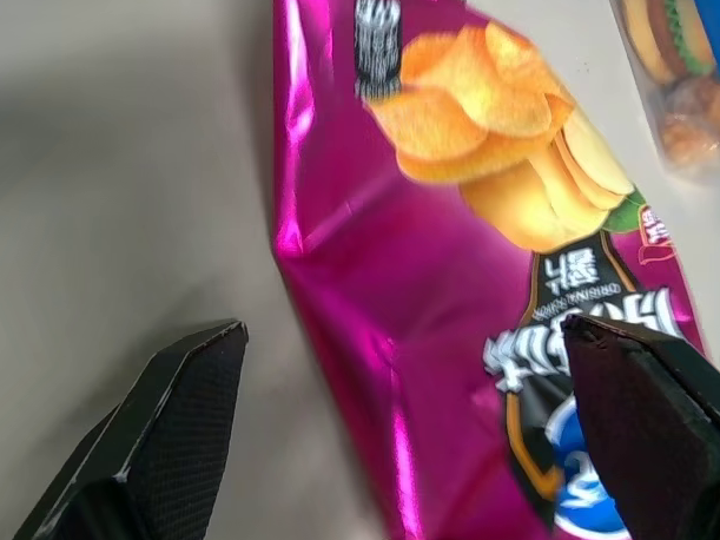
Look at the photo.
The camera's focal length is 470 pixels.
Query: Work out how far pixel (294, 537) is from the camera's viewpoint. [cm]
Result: about 9.6 cm
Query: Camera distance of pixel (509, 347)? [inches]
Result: about 5.1 in
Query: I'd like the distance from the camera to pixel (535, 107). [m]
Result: about 0.144 m
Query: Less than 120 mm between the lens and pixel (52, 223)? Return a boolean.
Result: true
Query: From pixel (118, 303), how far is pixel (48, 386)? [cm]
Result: about 1.9 cm
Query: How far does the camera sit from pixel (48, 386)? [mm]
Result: about 82 mm
